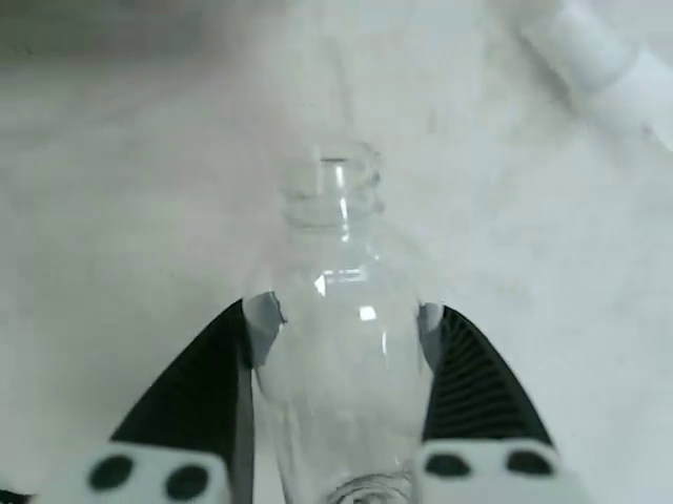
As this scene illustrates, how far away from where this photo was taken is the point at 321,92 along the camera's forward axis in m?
0.149

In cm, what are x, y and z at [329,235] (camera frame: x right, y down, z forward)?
(-0.6, -0.6, 17.1)

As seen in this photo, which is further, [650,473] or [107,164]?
[650,473]

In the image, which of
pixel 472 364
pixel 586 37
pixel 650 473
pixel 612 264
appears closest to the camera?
pixel 472 364

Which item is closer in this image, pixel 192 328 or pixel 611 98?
pixel 611 98

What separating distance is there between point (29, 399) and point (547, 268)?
9.00 inches

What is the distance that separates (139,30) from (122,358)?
0.130 meters

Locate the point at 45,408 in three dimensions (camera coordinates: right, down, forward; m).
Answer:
(-0.136, 0.071, 0.216)

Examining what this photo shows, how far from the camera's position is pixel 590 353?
0.650 feet

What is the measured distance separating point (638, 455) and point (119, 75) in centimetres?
27.3

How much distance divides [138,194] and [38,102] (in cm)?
4.1

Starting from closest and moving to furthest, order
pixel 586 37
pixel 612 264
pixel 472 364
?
pixel 472 364 < pixel 586 37 < pixel 612 264

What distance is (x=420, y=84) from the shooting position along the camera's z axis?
0.484 ft

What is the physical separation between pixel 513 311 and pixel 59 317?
0.182 metres

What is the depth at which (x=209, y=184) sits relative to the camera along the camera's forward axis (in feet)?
0.537

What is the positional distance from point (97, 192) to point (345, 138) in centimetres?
8.9

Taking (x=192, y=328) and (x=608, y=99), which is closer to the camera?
(x=608, y=99)

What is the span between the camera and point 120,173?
0.532ft

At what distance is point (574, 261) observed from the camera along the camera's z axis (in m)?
0.177

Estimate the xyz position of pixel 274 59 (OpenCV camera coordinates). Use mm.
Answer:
(-21, -59, 144)

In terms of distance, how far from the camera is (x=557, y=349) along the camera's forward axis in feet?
0.647

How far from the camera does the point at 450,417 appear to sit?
8.8cm

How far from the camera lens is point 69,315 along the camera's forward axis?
19.0 cm
